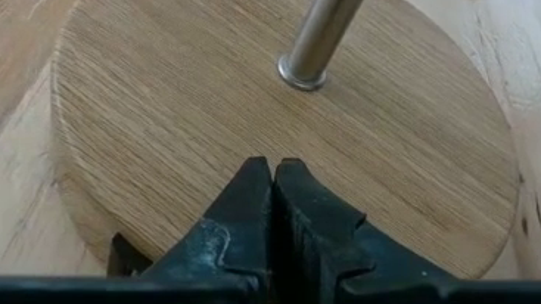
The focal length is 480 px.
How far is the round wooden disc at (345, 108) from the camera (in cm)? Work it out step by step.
True size ≈ 13.6 cm
Edge pixels: (55, 89), (505, 119)
Size in the image = √((505 − 55)² + (119 − 89)²) = 451 px
Distance from the camera = focal length × true size / size in the image = 480 × 13.6 / 451 = 14.5 cm
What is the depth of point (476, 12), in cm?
22.3
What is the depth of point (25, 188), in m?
0.12
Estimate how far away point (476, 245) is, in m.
0.12
